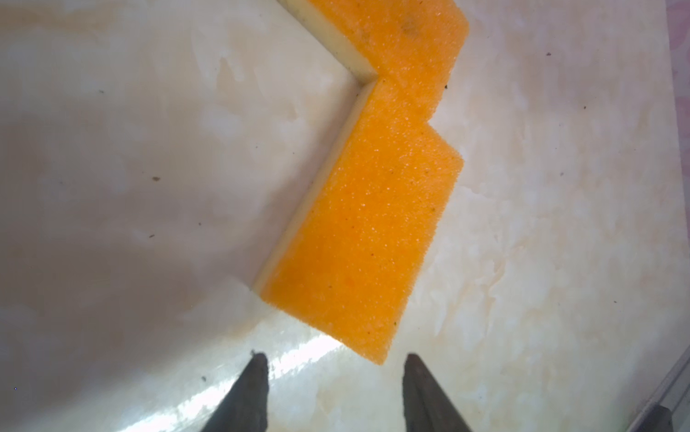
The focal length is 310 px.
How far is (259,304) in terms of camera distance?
143mm

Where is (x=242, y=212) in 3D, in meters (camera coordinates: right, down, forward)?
(-0.047, -0.002, 0.137)

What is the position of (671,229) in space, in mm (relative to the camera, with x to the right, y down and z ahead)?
(423, 15, 417)

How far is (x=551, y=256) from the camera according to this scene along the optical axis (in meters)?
0.269

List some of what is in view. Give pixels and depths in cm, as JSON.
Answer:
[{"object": "table", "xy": [72, 158], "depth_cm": 10.6}]

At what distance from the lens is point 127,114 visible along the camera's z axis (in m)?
0.113

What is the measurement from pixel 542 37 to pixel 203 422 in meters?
0.345

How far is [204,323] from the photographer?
130 mm

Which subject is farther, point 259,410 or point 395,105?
point 395,105

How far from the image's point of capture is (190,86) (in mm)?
125

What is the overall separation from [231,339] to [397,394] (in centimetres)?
10.5

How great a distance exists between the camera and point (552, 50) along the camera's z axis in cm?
27.0

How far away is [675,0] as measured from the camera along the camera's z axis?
0.447 metres

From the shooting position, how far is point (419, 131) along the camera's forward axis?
167 millimetres

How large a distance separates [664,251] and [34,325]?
0.588m

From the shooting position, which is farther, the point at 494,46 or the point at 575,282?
the point at 575,282

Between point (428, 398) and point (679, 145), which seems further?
point (679, 145)

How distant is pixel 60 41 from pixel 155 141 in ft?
0.142
